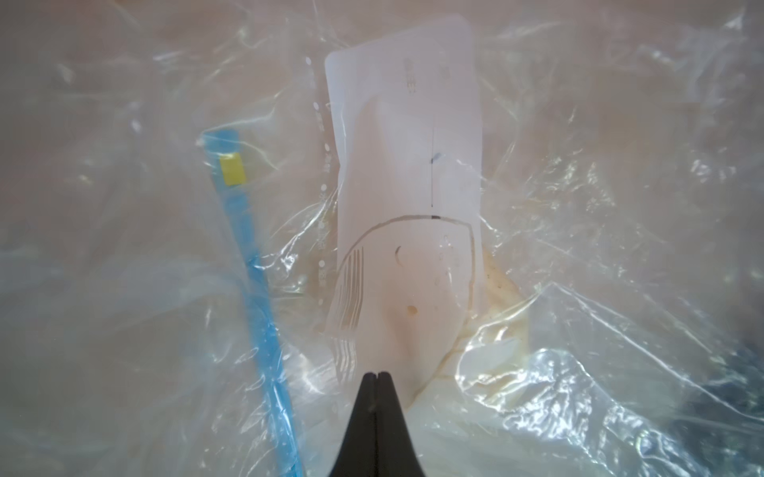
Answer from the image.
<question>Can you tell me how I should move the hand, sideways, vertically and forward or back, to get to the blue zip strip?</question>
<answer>Left 77 millimetres / up 66 millimetres / forward 74 millimetres</answer>
